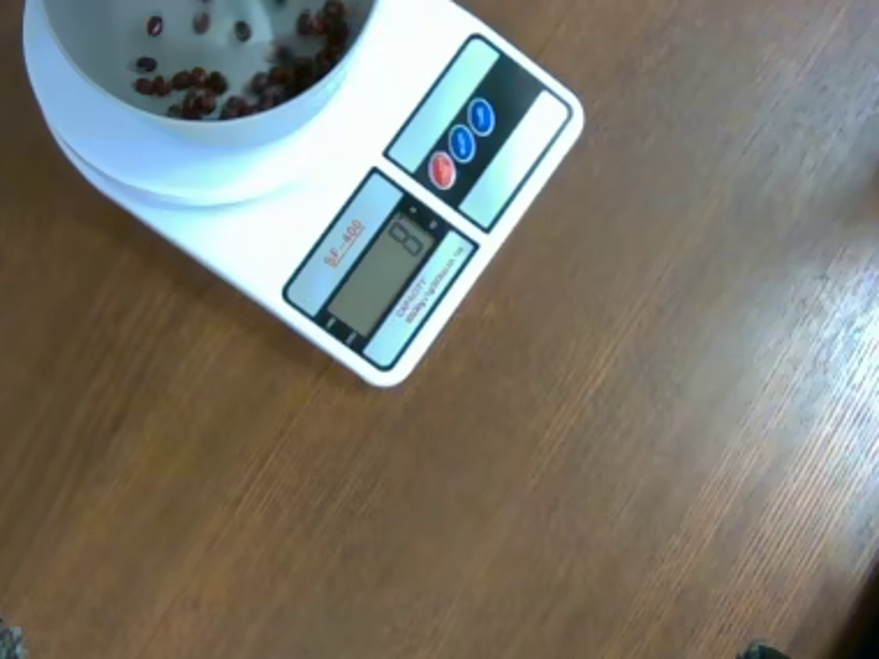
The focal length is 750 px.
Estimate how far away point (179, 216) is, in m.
0.31
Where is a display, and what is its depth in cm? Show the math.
Location: (396, 253)
Edge pixels: (346, 322), (417, 225)
Span in the image = √((417 − 346)² + (322 − 225)²) = 120 px
True span ≈ 5.1 cm
Depth = focal length × true span ÷ span in the image = 750 × 5.1 ÷ 120 = 31.9 cm
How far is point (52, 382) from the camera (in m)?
0.33
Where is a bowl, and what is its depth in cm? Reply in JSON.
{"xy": [223, 52], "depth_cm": 29.9}
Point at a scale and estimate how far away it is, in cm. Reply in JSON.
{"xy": [350, 218], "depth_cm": 31.2}
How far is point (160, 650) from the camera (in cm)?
31.8
